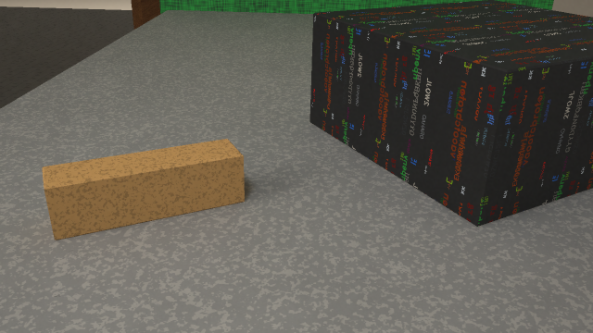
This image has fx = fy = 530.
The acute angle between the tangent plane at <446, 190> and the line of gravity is 0°.
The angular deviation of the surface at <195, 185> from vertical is 0°.
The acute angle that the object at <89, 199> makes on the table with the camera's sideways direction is 25°.
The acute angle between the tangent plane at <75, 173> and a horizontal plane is 0°.
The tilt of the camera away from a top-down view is 65°.
